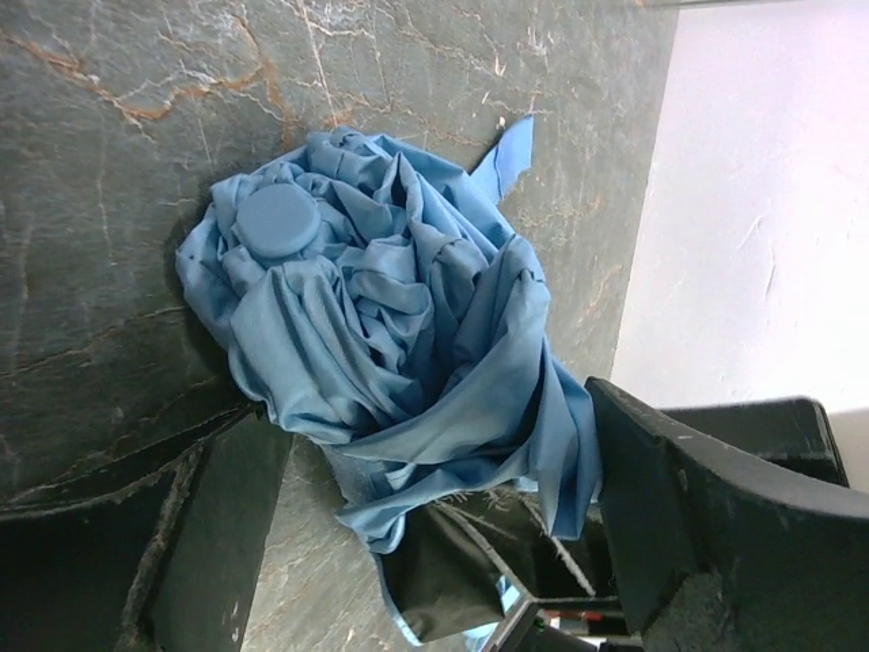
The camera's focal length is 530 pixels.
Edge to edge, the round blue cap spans 1.6 cm.
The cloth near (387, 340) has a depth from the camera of 10.7 cm.
